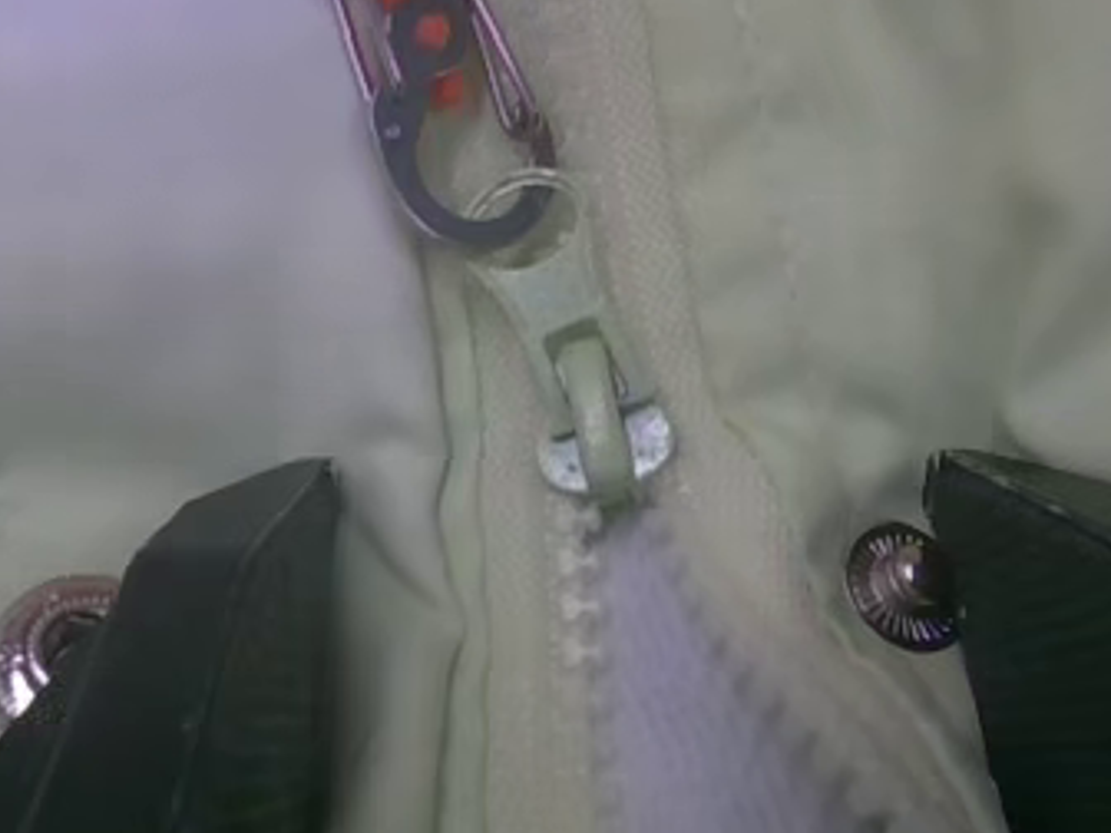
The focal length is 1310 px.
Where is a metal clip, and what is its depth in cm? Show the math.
Location: (448, 24)
Opposite edges: (352, 62), (491, 10)
Apparent span = sqrt((491 - 352)^2 + (62 - 10)^2) = 148 px
Actual span: about 1.2 cm
Distance = focal length * actual span / apparent span = 1310 * 1.2 / 148 = 10.6 cm
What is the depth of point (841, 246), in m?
0.100
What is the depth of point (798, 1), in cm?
10.3
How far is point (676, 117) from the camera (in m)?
0.103
